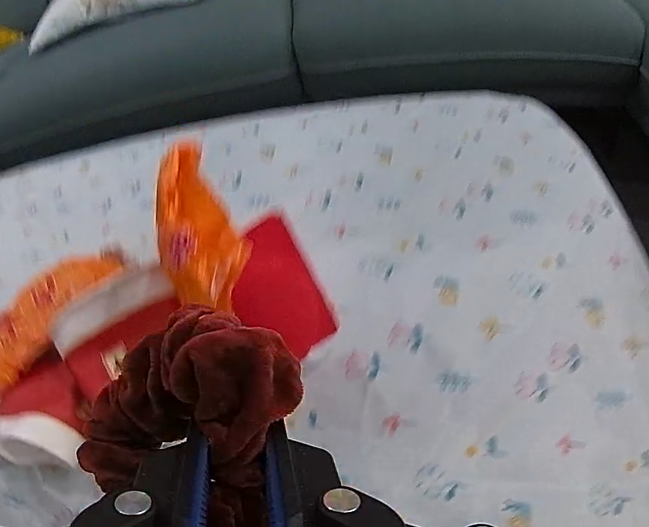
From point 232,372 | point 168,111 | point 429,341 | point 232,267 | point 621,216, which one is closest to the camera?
point 232,372

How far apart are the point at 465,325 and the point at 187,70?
0.684m

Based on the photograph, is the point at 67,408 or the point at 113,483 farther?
the point at 67,408

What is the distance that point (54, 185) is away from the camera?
1.363 feet

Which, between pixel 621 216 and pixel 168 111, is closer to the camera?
pixel 621 216

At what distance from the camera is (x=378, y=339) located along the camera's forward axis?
10.48 inches

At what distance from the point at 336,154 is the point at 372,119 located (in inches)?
2.28

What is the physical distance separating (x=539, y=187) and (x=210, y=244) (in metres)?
0.262

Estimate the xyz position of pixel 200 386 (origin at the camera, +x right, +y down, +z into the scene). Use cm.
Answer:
(-2.7, 2.7, 9.8)

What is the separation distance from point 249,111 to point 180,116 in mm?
127

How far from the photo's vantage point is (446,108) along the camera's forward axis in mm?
403

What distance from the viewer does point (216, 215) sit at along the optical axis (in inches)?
7.32

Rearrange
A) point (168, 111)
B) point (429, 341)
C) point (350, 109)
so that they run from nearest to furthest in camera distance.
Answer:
point (429, 341), point (350, 109), point (168, 111)

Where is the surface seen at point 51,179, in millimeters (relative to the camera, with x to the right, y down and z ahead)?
(-283, -94, 424)

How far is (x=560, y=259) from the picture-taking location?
0.936ft

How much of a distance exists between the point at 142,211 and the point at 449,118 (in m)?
0.280

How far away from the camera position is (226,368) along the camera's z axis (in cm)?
9.9

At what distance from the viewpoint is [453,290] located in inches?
11.06

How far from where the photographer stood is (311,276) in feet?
0.758

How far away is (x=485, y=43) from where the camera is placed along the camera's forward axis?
0.706 metres

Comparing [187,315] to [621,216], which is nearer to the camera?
[187,315]

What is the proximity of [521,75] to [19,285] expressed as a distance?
2.745 feet

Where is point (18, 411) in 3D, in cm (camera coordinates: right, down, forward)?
(-17.2, 8.4, 21.3)
